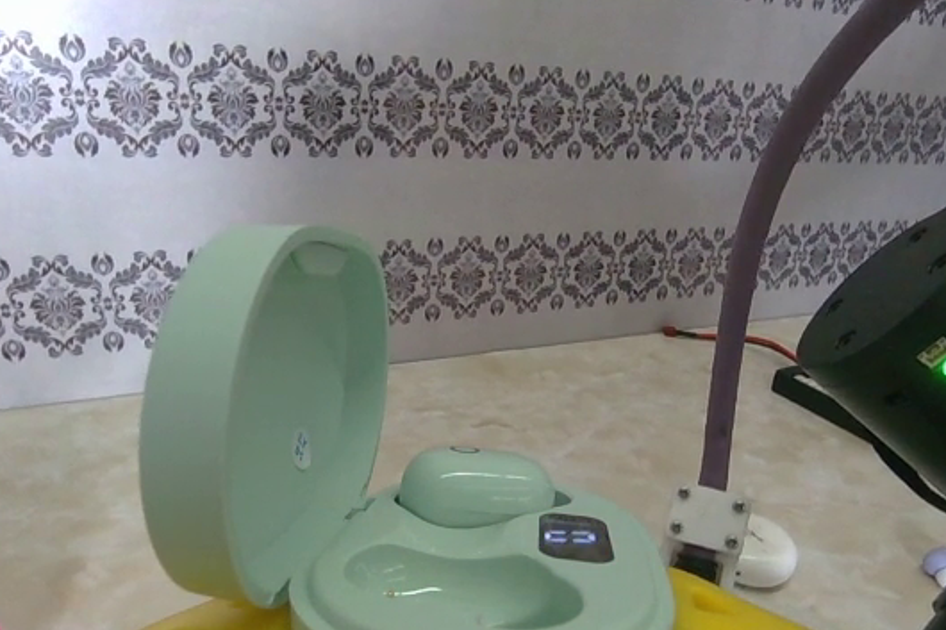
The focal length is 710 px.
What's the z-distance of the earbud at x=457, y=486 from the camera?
approx. 9.0 cm
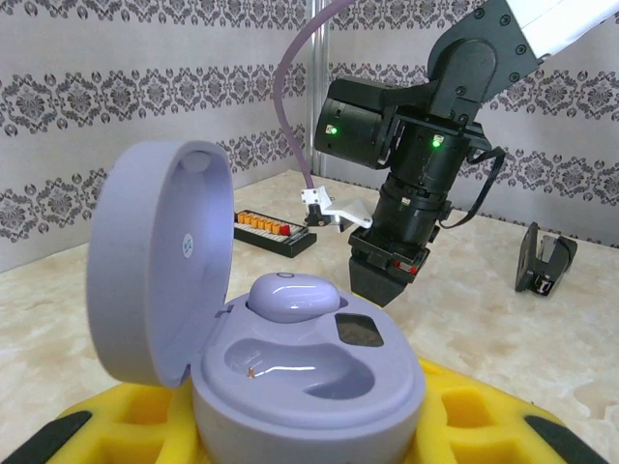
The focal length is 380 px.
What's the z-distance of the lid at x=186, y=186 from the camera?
approx. 7.9 cm
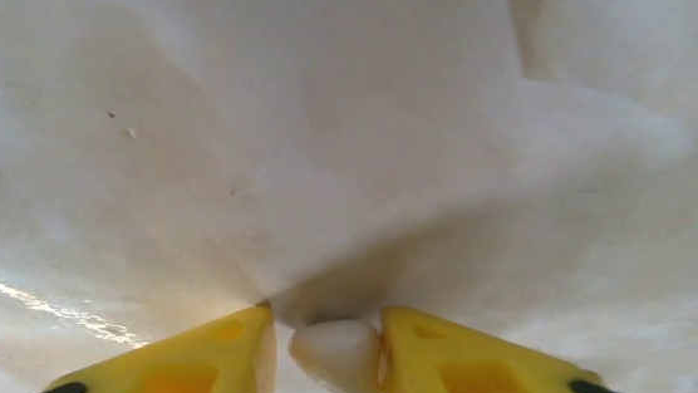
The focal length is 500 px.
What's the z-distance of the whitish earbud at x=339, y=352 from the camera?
approx. 8.4 cm
